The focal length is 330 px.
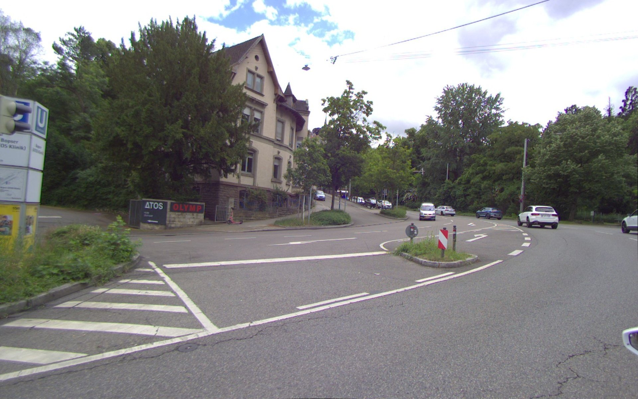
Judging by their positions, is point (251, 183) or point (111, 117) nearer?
point (111, 117)

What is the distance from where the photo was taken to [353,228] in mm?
19613

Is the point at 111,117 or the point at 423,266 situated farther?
the point at 111,117

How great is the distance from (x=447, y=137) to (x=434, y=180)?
9.20 m

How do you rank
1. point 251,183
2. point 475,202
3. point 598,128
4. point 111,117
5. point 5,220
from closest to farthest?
1. point 5,220
2. point 111,117
3. point 251,183
4. point 598,128
5. point 475,202

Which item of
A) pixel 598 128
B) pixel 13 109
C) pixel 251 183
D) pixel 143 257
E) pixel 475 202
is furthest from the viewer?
pixel 475 202

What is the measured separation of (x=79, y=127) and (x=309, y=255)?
36.8m

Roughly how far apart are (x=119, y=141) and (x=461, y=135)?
63966 mm

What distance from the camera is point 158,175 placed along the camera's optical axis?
71.4 ft

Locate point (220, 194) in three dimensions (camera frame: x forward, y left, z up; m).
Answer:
(26.57, 8.19, 0.55)

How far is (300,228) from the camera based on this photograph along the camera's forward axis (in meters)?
20.3

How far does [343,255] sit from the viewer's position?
965 centimetres

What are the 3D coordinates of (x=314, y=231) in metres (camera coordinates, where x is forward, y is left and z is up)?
(17.75, 0.40, -1.52)

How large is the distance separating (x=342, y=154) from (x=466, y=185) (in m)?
39.2

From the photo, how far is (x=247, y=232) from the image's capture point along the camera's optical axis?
1683 cm

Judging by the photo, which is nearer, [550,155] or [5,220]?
[5,220]

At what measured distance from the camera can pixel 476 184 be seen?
5601 cm

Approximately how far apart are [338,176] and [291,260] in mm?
23492

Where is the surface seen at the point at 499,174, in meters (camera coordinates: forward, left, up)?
(59.43, -32.35, 4.74)

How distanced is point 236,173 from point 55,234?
14705 mm

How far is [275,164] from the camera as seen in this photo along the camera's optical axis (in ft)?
125

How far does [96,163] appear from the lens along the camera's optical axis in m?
35.0

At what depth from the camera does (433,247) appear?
936cm
